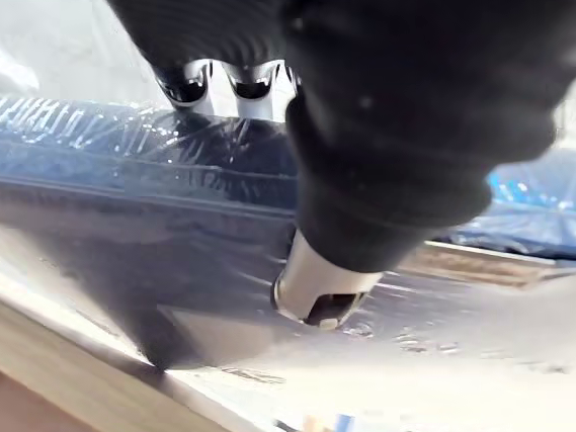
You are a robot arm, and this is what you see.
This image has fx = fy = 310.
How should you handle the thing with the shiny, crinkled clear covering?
Grip gently, so the plastic doesn't tear or slip.

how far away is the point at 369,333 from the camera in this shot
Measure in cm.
9.7 centimetres

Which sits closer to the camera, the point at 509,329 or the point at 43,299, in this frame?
the point at 509,329

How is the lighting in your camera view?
It's very bright, with strong glare and washed-out patches.

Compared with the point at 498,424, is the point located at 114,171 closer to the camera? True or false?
true

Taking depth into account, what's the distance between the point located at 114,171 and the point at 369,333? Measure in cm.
8.8 centimetres

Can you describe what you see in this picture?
Black gripper fingers with silvery metal tips are pressed close to a dark, shiny object that seems to be covered in clear, crinkled plastic, in bright light.

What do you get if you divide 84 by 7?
84 divided by 7 is 12.

